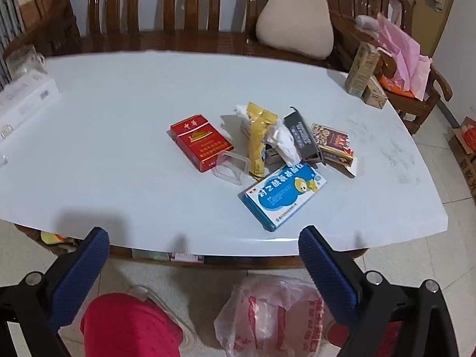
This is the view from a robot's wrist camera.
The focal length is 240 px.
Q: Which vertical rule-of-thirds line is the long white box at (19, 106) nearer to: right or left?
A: left
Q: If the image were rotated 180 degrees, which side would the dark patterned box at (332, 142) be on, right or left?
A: left
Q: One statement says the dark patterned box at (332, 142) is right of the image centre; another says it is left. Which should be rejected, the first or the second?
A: the second
